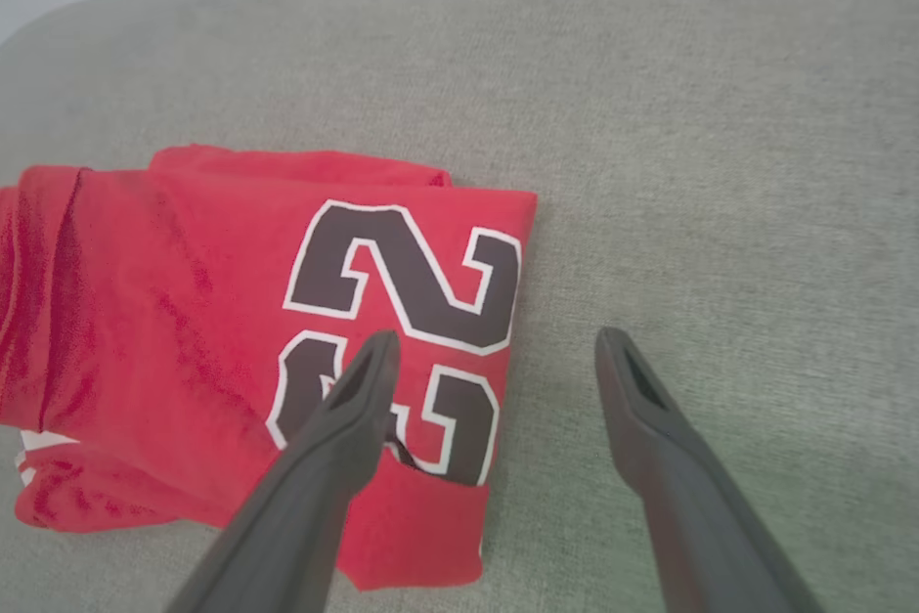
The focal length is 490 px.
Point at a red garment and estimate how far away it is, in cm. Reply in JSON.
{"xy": [180, 286], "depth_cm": 18.0}
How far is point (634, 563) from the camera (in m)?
0.148
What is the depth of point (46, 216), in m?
0.182
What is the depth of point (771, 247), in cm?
17.3
